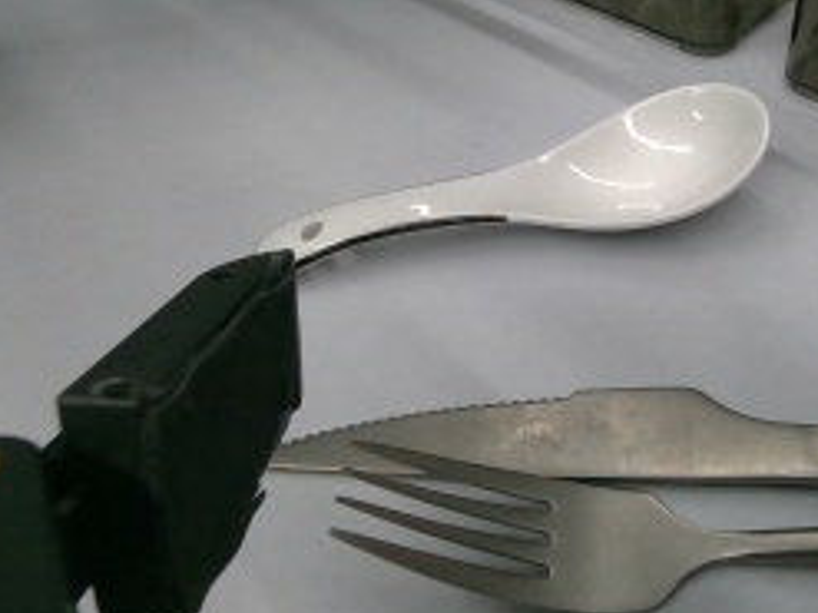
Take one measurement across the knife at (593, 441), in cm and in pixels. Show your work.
Actual size ≈ 1.9 cm
Endpoints: (592, 478), (595, 389)
Size in pixels = sqrt((595 - 592)^2 + (478 - 389)^2) = 89 px
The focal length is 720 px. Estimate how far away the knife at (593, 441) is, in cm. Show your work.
Depth = focal length * actual size / size in pixels = 720 * 1.9 / 89 = 15.4 cm
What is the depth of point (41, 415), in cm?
16.7
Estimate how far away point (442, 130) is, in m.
0.219
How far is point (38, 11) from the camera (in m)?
0.313
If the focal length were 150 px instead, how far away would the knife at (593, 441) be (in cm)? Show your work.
Depth = focal length * actual size / size in pixels = 150 * 1.9 / 89 = 3.2 cm
